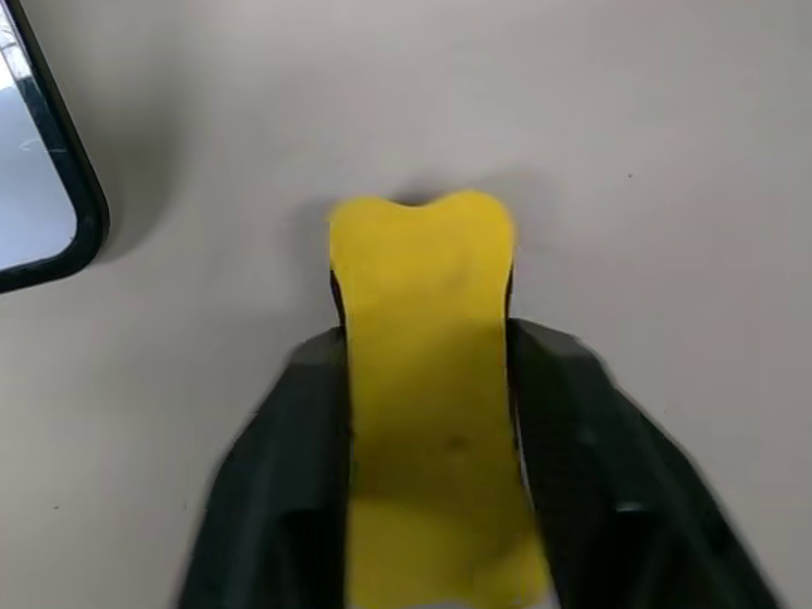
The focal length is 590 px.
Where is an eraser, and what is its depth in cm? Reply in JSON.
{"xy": [426, 384], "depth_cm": 9.1}
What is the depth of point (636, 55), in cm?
11.1
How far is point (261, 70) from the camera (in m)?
0.109
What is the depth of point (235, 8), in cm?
10.7
